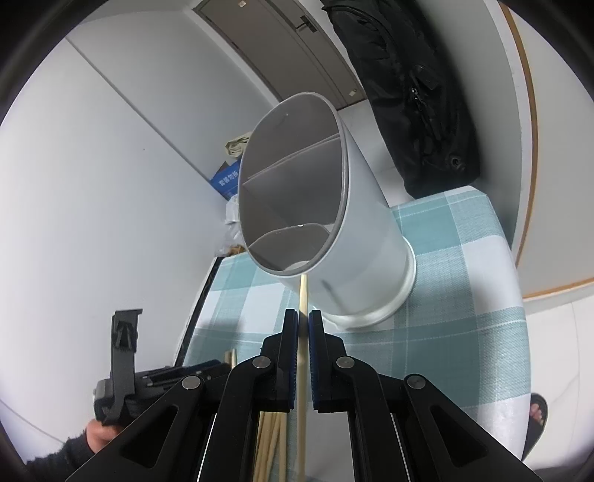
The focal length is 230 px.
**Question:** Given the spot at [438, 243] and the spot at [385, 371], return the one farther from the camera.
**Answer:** The spot at [438, 243].

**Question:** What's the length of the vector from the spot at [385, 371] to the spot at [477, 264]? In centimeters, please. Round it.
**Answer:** 12 centimeters.

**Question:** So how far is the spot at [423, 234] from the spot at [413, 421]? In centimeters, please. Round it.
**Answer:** 21 centimeters.

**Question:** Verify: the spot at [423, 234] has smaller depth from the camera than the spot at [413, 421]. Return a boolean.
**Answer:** False

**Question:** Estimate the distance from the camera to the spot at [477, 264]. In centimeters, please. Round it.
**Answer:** 16 centimeters.

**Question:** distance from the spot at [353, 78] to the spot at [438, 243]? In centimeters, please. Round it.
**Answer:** 226 centimeters.

